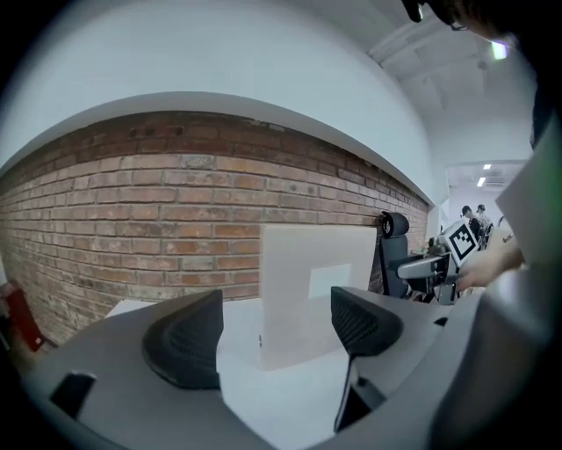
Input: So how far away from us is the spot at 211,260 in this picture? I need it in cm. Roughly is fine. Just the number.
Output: 43
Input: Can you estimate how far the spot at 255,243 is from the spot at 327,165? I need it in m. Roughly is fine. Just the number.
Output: 0.49
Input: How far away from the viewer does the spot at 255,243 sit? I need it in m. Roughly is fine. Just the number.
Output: 0.49
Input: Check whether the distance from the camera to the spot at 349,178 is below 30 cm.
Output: No
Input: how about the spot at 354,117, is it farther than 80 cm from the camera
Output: No
